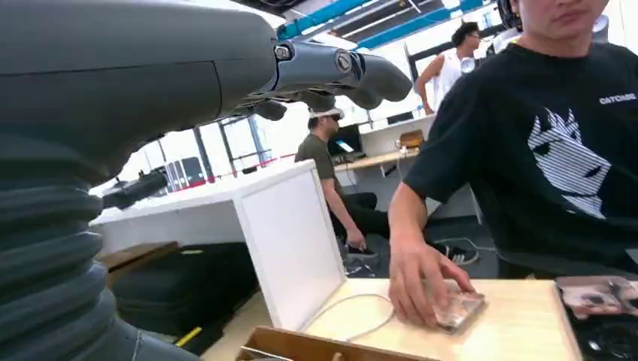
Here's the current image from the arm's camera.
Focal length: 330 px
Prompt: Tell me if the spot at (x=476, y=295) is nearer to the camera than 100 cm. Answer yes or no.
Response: yes

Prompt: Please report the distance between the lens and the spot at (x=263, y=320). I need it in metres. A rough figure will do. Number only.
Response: 0.57

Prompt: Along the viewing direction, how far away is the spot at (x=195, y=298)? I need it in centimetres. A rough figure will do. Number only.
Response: 57

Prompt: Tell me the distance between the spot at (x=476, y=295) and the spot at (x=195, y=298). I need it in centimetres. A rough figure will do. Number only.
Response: 45

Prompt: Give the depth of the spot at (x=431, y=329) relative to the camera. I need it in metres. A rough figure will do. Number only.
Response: 0.43

